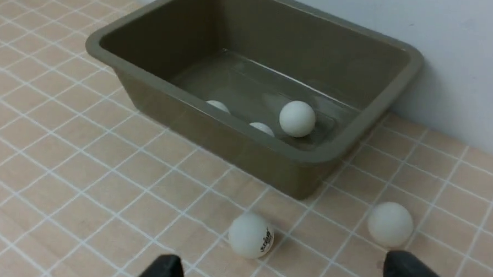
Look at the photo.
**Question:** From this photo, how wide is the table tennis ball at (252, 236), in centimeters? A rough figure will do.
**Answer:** 4

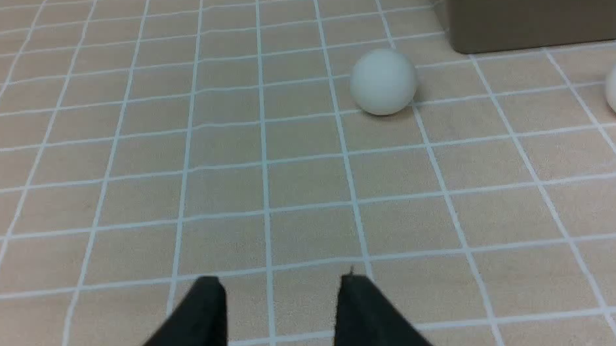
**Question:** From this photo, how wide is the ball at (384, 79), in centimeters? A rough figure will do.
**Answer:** 4

